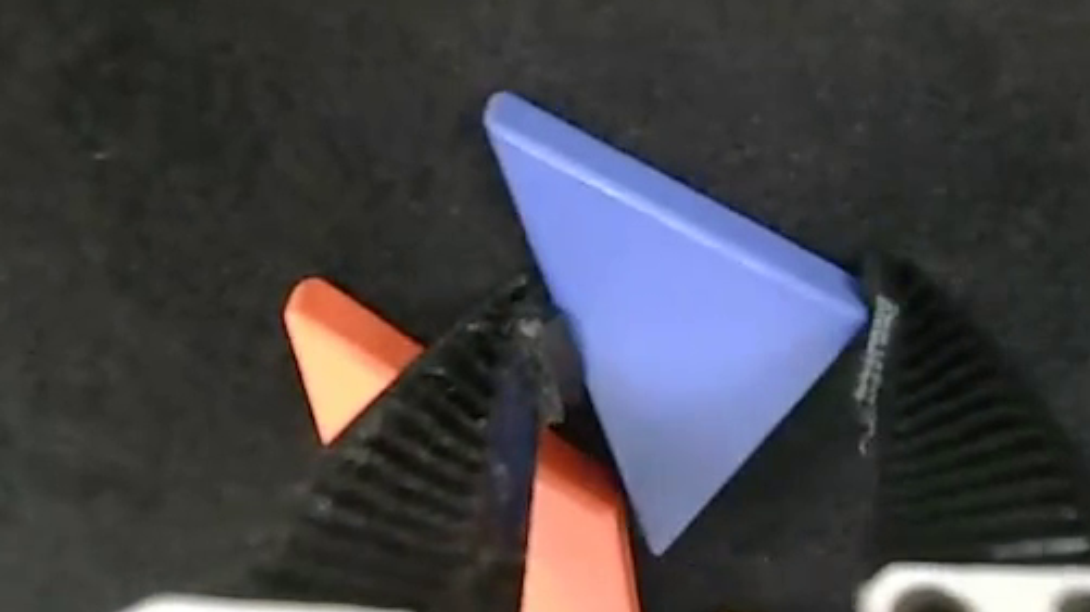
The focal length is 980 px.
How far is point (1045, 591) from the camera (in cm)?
7.7
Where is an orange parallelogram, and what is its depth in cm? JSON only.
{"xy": [580, 608], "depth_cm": 14.1}
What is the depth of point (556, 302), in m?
0.116
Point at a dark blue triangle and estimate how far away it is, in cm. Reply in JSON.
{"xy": [706, 322], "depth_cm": 11.5}
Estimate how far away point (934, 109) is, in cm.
11.0
